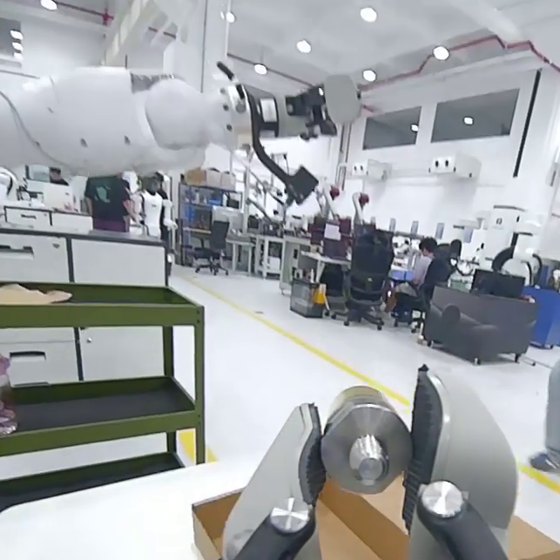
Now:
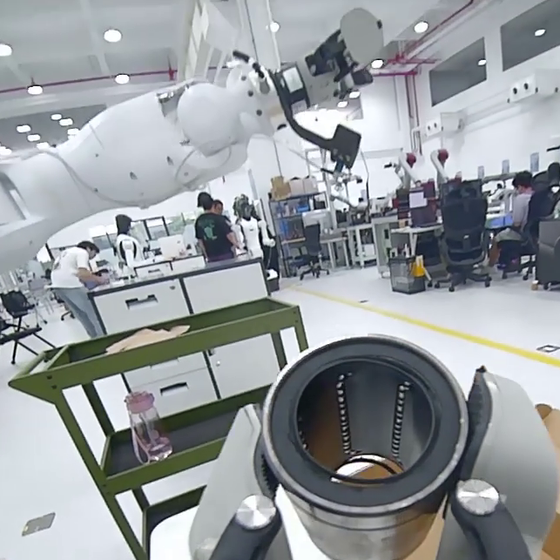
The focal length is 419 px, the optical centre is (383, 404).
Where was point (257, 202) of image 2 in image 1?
[166, 179]
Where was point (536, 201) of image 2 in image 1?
[434, 266]
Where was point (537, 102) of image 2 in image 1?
[452, 180]
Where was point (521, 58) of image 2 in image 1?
[448, 137]
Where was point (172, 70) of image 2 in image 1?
[108, 15]
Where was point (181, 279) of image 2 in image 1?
[69, 239]
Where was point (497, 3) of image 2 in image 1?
[440, 81]
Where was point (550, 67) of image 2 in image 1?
[470, 154]
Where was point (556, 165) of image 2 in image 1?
[457, 242]
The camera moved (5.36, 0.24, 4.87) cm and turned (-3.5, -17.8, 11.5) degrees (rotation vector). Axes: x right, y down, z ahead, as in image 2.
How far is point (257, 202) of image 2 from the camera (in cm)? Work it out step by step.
In image 1: (166, 179)
Lens distortion: too large to triangulate
Depth ≈ 574.7 cm
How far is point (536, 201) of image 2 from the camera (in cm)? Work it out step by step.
In image 1: (434, 266)
Lens distortion: small
With the camera's turn undone = (434, 266) rotated by (3.5, 17.8, -11.5) degrees = (542, 202)
Parallax in x = 542 − 536 = 6 px, too small to triangulate
Depth ≈ 394.4 cm
